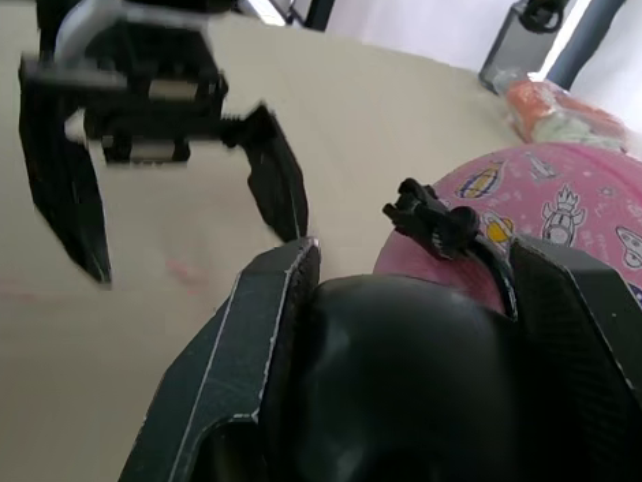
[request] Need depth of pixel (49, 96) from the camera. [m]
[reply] ~0.210m
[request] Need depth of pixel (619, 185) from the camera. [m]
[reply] ~0.194m
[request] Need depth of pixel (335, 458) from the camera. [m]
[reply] ~0.063m
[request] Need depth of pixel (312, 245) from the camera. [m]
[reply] ~0.095m
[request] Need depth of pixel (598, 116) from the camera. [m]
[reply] ~0.712m
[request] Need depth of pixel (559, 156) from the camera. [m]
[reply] ~0.215m
